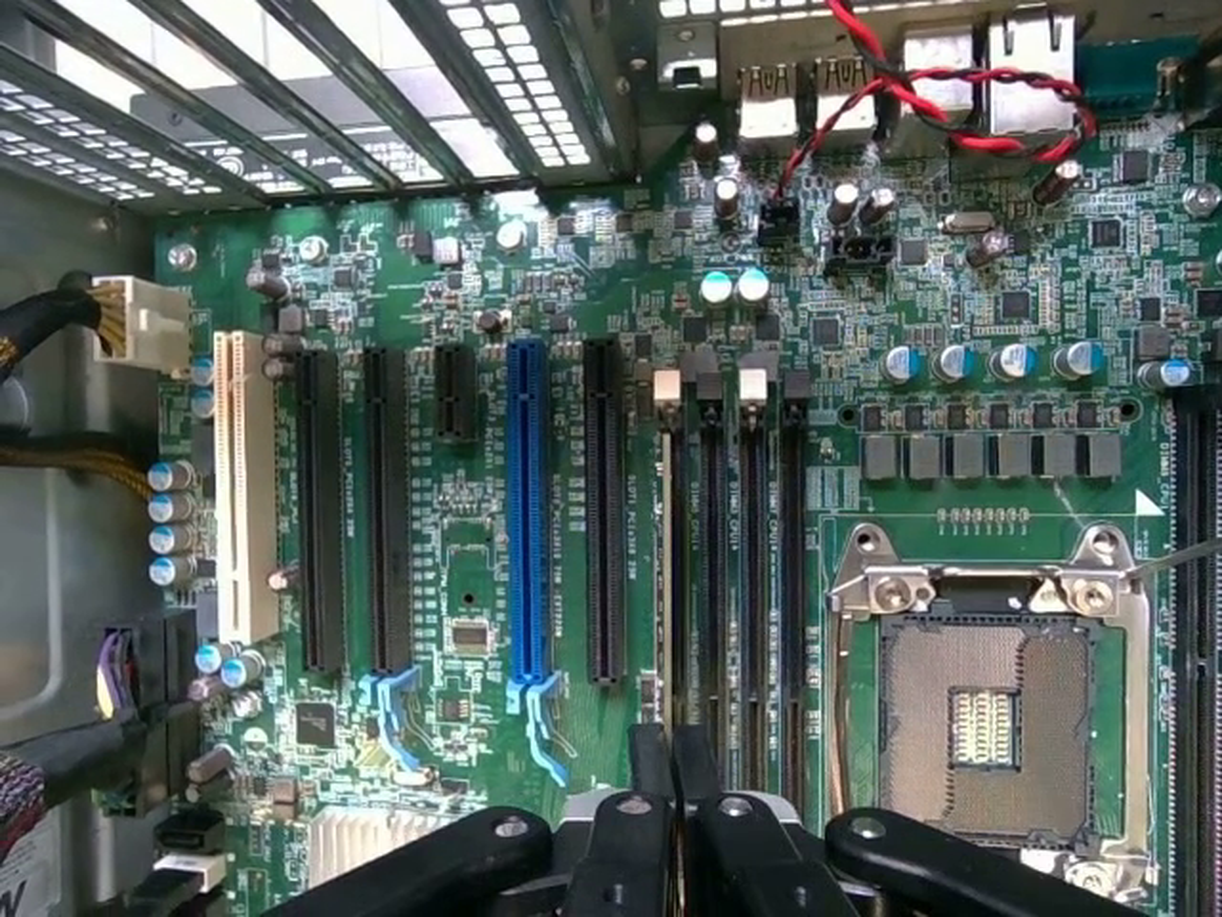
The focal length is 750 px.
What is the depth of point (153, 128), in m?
0.169
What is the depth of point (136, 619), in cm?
21.0
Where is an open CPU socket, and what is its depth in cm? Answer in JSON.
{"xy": [984, 715], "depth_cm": 19.0}
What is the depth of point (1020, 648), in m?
0.188
